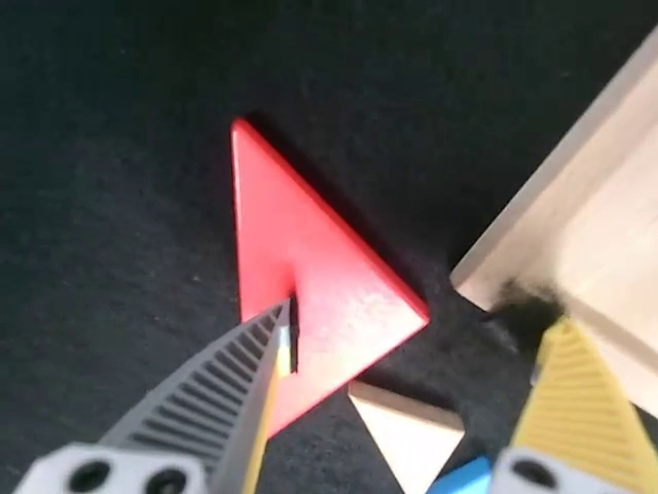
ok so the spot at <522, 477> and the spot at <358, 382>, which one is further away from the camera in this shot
spot at <358, 382>

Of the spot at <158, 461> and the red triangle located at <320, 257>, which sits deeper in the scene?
red triangle located at <320, 257>

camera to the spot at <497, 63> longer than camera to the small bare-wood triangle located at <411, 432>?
No.

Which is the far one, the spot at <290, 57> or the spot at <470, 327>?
spot at <470, 327>

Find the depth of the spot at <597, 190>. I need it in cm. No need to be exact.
10

